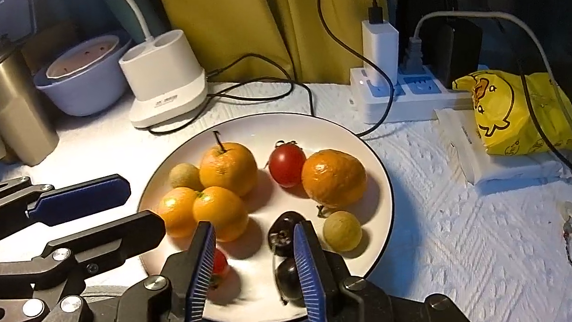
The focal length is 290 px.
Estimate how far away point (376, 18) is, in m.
0.239
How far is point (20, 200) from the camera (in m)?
0.112
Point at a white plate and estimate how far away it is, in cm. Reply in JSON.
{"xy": [246, 300], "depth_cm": 15.6}
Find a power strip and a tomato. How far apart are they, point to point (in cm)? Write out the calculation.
Power strip: at (417, 93), depth: about 24.0 cm
Tomato: at (287, 158), depth: about 20.2 cm
Gap across the image: about 14.6 cm
Depth gap = 24.0 - 20.2 = 3.8 cm
Distance = sqrt(gap across the image^2 + depth gap^2) = sqrt(14.6^2 + 3.8^2) = 15.1 cm
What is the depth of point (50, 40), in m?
0.356
